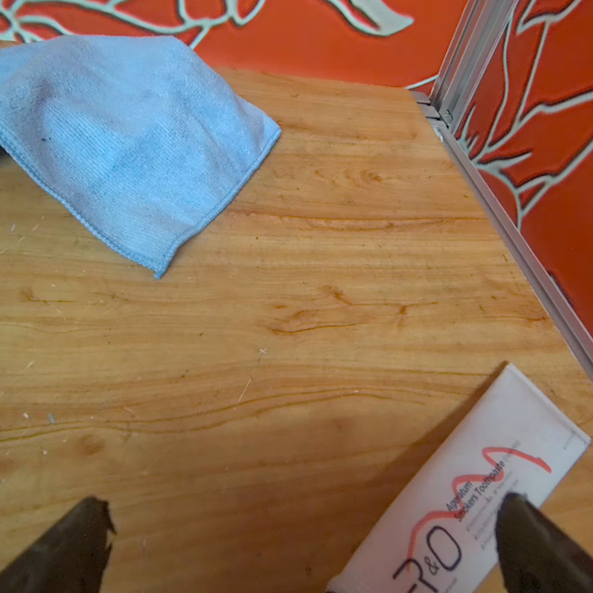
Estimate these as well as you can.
Aligning the fingers with the blue cloth at [124, 126], as seen in the wrist camera, takes a vertical move of 5.8 cm up.
Along the gripper's pointing direction, the blue cloth at [124, 126] lies ahead of the fingertips by 21.0 cm.
Relative to the jaws, the side-to-side position of the blue cloth at [124, 126] is 11.6 cm left.
